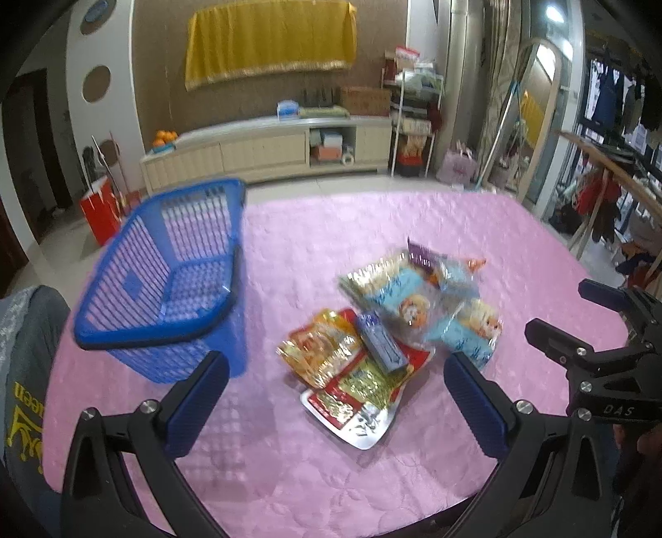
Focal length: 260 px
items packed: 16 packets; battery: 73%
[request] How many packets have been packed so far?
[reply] 16 packets
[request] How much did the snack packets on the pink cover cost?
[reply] I can't tell what they cost from a photo.
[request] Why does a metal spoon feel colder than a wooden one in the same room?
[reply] Metal conducts heat away from your hand faster than wood does.
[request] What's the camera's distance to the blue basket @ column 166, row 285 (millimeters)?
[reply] about 322 mm
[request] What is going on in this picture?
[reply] Black gripper jaws reach over a pink-covered surface holding a blue plastic basket and a pile of shiny packets, in a room with a long low cabinet at the back.
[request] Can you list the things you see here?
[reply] I see a blue plastic basket, a pile of colourful packets, a pink quilted cover, black gripper jaws, a long low cabinet, a white shelf rack, a mirror and a yellow cloth on the wall.
